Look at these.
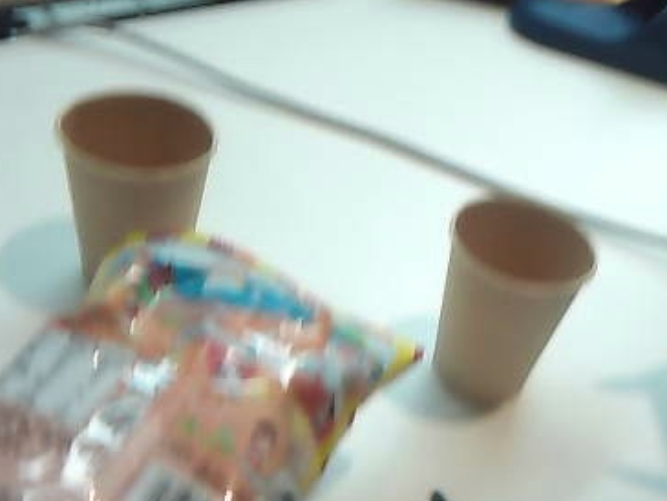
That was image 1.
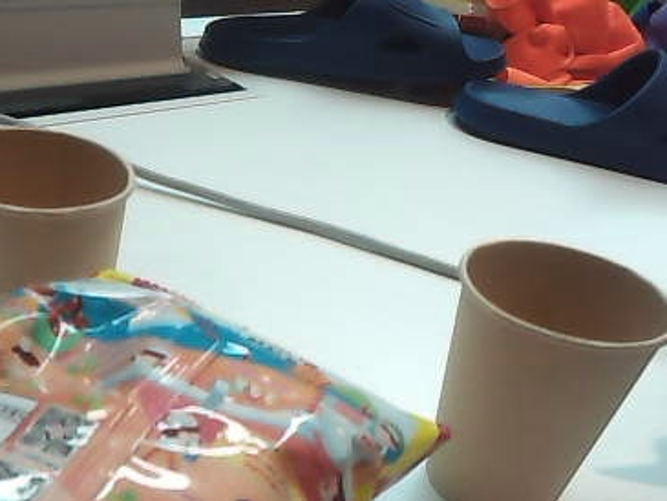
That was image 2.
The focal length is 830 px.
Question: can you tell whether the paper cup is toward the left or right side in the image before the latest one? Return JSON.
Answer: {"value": "right"}

